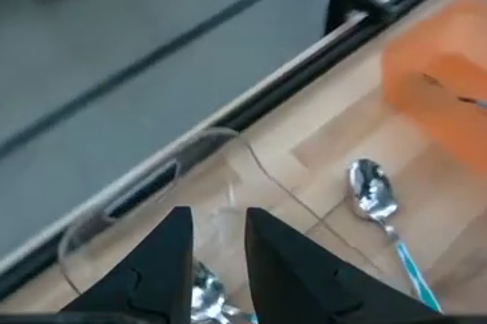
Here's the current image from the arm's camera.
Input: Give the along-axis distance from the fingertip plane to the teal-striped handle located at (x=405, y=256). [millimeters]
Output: About 212 millimeters.
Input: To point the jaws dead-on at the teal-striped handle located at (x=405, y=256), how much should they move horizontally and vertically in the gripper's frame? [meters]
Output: 0.179 meters to the right, 0.152 meters down.
